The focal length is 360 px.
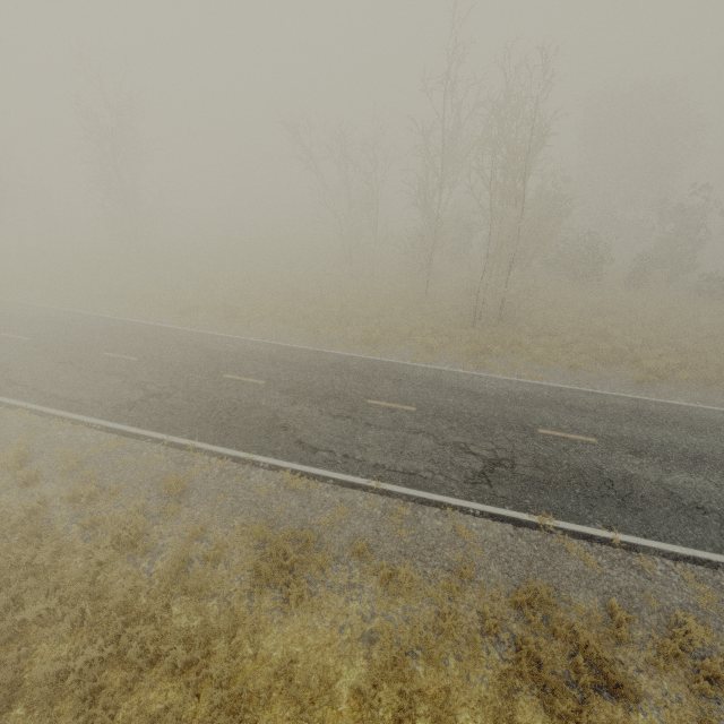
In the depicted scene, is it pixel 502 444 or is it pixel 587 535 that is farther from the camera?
pixel 502 444

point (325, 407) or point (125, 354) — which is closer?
point (325, 407)

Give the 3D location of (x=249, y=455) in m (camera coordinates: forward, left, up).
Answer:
(10.68, 3.32, -2.75)

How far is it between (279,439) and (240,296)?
13969mm

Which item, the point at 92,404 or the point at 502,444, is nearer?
the point at 502,444

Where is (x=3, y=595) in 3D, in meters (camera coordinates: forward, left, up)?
(7.04, 6.97, -4.54)

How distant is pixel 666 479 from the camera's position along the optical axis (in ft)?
34.0

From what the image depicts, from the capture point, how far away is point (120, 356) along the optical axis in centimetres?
1531

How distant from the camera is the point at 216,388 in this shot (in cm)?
1351

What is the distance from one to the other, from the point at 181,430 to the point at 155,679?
6546 mm

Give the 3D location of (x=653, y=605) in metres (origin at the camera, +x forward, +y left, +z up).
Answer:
(7.53, -6.06, -5.07)

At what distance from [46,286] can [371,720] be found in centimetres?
2918

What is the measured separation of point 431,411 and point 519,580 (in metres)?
5.84

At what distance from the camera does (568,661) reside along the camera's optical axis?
6.62 meters

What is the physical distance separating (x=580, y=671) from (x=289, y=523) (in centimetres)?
636

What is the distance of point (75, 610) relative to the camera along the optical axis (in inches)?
272

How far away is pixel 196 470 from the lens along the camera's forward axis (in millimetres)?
10234

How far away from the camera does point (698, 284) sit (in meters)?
26.7

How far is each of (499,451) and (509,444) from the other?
1.90ft

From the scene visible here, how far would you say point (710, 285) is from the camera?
26547 millimetres

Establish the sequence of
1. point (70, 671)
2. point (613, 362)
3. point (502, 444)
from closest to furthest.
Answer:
point (70, 671) → point (502, 444) → point (613, 362)

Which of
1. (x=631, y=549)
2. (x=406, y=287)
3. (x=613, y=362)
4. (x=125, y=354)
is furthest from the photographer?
(x=406, y=287)
